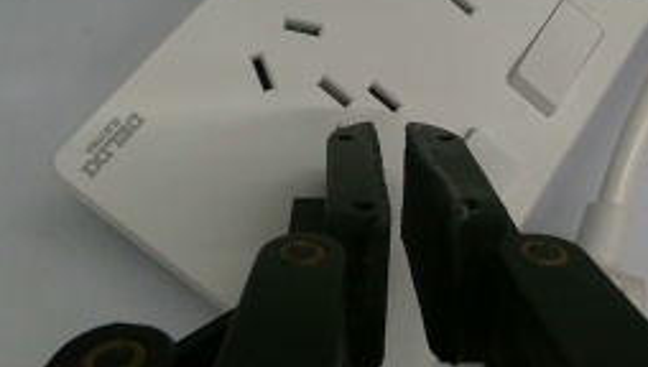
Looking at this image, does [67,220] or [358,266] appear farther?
[67,220]

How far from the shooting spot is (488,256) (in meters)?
0.075

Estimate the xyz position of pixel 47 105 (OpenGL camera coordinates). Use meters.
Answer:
(-0.064, 0.018, -0.130)

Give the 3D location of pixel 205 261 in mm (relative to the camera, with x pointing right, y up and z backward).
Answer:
(-23, -15, -109)

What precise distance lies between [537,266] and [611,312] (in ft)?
0.035

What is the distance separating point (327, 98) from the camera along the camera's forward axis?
118mm

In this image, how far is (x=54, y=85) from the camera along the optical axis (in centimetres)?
13.1

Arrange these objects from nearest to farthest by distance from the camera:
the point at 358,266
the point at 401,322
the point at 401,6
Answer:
the point at 358,266 → the point at 401,322 → the point at 401,6

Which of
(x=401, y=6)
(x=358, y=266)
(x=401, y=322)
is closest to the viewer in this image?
(x=358, y=266)

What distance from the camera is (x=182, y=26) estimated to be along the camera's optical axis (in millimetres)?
115

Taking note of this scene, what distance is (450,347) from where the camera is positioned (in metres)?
0.079

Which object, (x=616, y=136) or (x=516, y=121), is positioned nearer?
(x=516, y=121)

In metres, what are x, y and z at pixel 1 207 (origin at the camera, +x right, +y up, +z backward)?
(-0.071, -0.005, -0.126)

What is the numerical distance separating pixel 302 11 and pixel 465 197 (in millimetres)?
63

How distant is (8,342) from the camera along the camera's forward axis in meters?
0.122

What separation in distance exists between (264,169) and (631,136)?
9.4 centimetres

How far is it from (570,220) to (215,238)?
0.324 feet

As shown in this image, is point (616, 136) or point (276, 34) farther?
point (616, 136)

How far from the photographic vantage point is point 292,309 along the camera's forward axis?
63 mm

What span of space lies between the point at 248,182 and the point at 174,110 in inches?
0.81

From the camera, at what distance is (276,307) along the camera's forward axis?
0.208 feet

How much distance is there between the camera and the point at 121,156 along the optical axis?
4.27 inches
